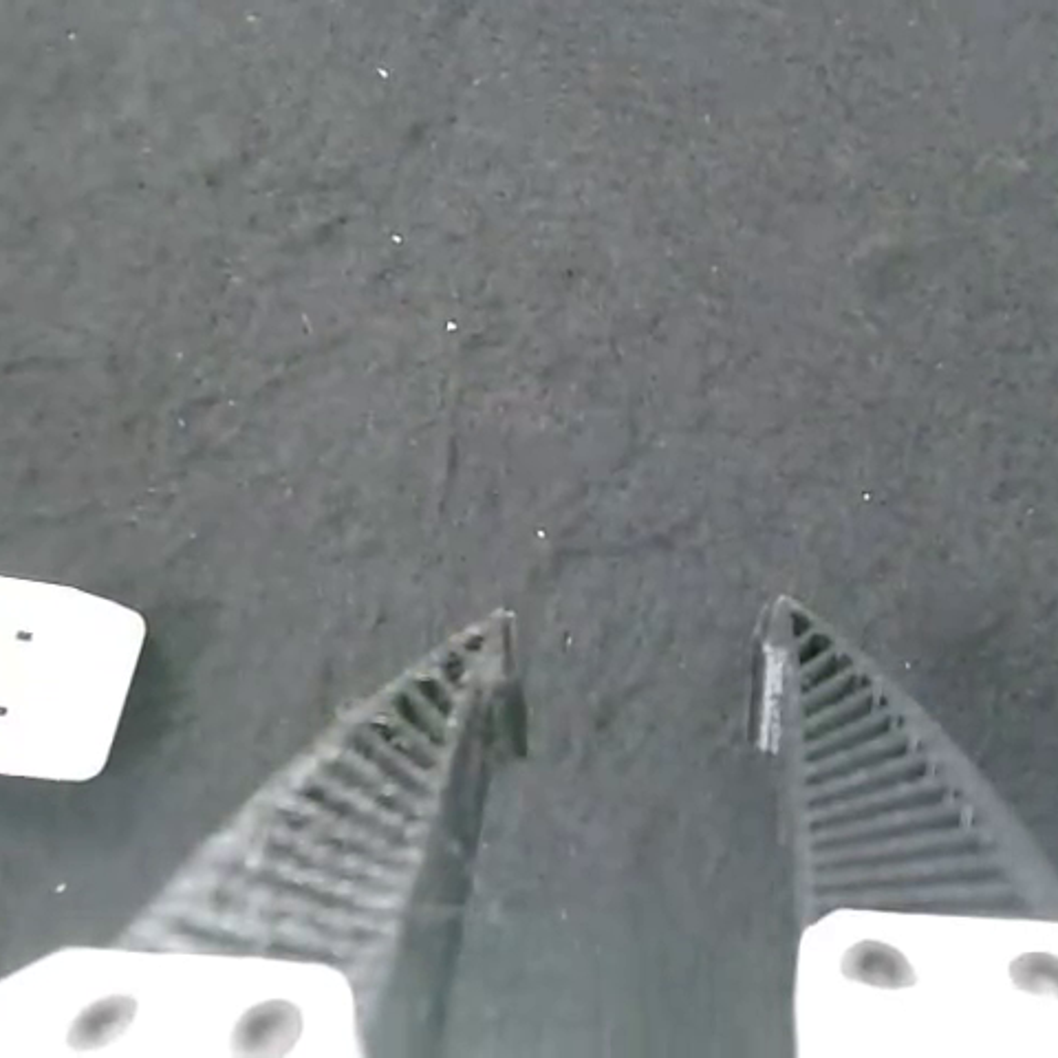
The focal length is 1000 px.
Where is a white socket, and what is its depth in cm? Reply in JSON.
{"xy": [18, 673], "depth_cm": 15.5}
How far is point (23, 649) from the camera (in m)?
0.156
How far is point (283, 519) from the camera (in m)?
0.183
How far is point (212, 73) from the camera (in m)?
0.214
